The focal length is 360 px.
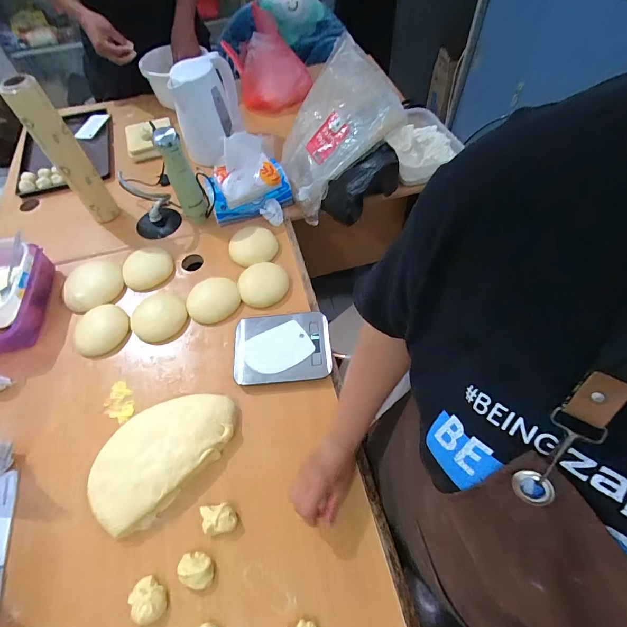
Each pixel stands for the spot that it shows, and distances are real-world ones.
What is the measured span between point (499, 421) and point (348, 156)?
672 millimetres

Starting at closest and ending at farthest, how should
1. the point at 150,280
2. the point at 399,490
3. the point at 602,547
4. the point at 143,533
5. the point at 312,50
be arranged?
the point at 602,547, the point at 399,490, the point at 143,533, the point at 150,280, the point at 312,50

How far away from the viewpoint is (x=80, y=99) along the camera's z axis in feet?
6.706

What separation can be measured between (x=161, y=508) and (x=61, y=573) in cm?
15.1

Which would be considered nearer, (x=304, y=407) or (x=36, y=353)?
(x=304, y=407)

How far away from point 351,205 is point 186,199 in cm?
36.2

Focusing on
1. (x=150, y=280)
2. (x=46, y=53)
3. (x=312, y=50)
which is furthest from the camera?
(x=46, y=53)

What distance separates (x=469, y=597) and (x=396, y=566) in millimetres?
177

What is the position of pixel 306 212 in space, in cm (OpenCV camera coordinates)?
(-1.6, -23.2, 81.9)

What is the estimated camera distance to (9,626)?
0.468 metres

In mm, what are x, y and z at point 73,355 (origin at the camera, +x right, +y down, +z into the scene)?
(-451, 79, 670)

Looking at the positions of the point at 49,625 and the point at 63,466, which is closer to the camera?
the point at 49,625

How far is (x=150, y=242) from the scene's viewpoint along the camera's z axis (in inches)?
31.17

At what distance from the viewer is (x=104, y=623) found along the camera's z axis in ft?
1.529

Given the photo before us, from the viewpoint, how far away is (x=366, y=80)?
0.732 m

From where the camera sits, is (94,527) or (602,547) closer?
(602,547)

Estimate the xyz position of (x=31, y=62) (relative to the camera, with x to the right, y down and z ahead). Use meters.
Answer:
(-1.429, -1.271, 1.803)

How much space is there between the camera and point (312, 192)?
0.792 metres

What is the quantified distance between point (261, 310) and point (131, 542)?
42.1 centimetres

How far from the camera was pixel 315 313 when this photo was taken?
67.2cm

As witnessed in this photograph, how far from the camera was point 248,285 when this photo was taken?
709 mm

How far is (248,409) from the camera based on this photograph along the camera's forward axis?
1.993 feet

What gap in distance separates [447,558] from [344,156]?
706 mm
